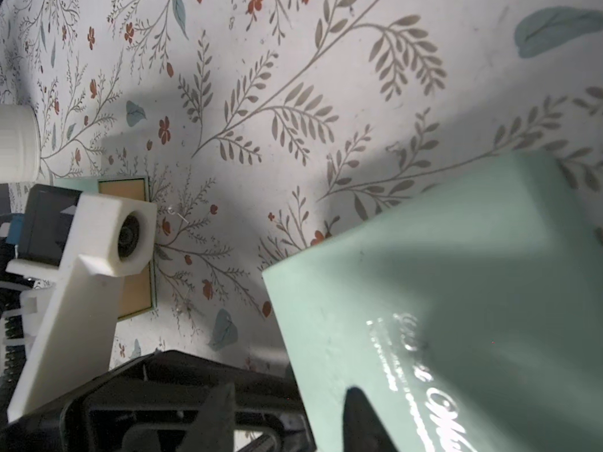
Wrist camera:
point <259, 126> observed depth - 188 millimeters
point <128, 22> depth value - 264 millimeters
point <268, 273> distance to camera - 144 millimeters
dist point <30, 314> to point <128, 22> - 200 millimeters
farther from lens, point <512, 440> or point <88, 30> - Point <88, 30>
